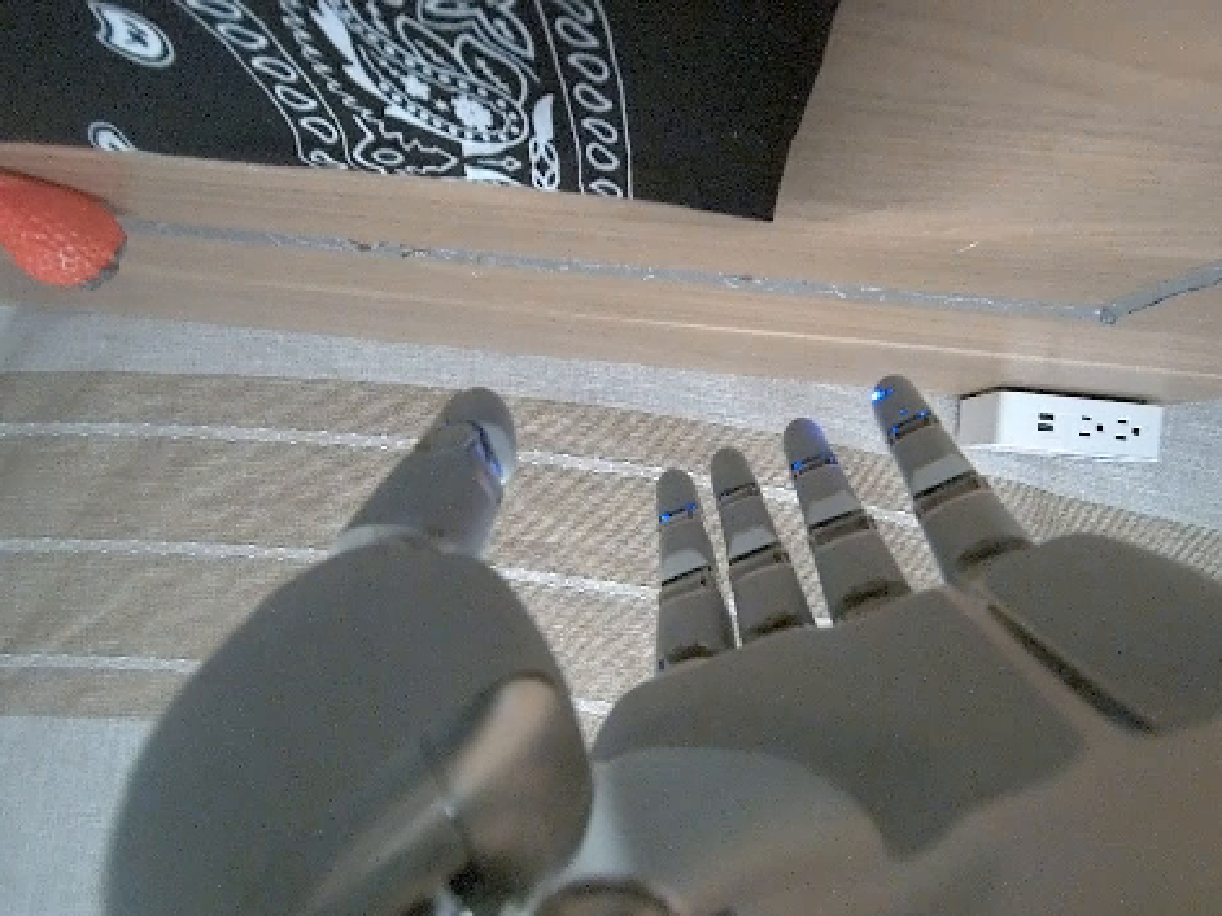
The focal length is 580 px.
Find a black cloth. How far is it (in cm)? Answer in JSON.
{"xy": [623, 99], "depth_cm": 14.6}
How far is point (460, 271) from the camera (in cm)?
33.0
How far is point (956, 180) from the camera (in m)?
0.186
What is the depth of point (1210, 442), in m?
0.553
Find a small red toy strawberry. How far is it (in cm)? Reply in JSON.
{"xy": [53, 224], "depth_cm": 25.9}
